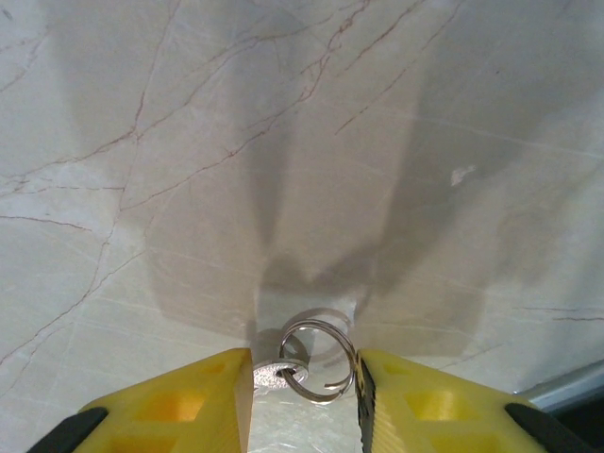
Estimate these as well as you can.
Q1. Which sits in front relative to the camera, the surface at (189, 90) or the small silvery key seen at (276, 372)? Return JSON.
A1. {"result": "surface at (189, 90)"}

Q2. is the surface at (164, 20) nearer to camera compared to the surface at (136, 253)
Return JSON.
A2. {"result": true}

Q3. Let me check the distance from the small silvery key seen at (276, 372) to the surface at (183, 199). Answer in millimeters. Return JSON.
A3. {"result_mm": 53}

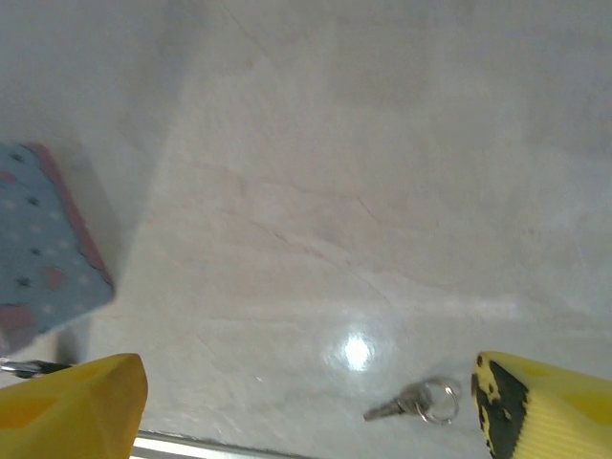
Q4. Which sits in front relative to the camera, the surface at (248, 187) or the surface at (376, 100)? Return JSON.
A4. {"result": "surface at (376, 100)"}

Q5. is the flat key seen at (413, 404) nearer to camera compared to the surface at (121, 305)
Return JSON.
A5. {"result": true}

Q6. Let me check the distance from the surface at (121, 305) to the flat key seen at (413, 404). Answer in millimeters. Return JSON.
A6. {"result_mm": 202}

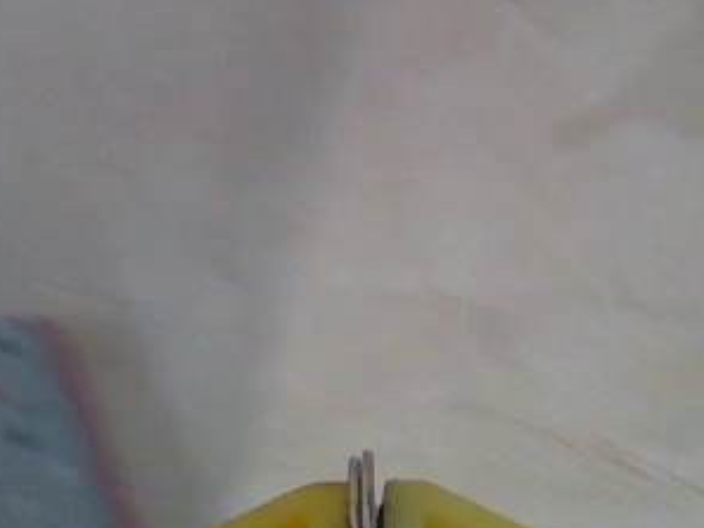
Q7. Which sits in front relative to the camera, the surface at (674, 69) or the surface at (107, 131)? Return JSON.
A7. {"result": "surface at (674, 69)"}

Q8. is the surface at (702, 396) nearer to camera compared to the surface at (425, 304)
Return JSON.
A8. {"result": true}

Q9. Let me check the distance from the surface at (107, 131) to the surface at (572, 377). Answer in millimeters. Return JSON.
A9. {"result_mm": 162}

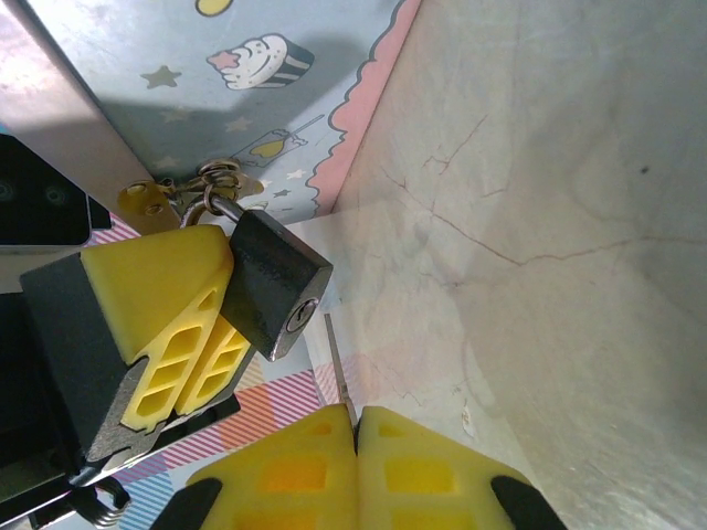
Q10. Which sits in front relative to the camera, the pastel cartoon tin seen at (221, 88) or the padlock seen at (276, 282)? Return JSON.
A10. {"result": "pastel cartoon tin"}

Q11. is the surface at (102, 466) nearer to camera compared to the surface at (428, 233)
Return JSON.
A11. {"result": false}

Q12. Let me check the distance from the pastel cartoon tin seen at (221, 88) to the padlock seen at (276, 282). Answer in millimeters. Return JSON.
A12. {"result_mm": 47}

